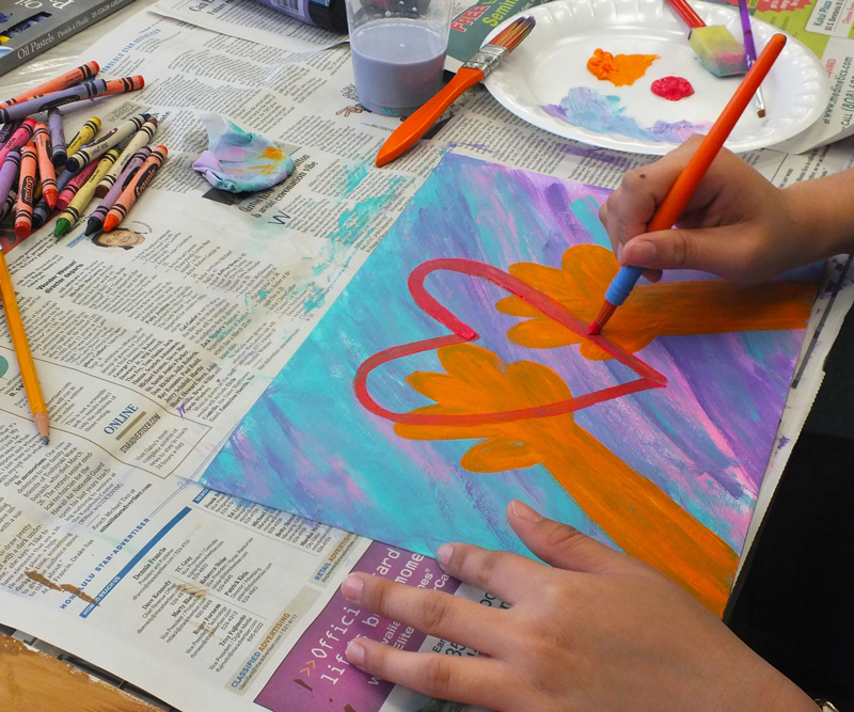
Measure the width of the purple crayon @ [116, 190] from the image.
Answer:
To fit around the purple crayon @ [116, 190], the fingers should spread 0.008 m.
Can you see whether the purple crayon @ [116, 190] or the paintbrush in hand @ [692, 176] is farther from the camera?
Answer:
Between the purple crayon @ [116, 190] and the paintbrush in hand @ [692, 176], the object deeper in the scene is the purple crayon.
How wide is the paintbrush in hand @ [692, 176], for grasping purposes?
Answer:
The paintbrush in hand @ [692, 176] is approximately 0.011 m in width.
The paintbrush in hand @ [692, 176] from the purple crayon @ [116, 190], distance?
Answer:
The purple crayon @ [116, 190] lies at a distance from the paintbrush in hand @ [692, 176] of about 0.372 m.
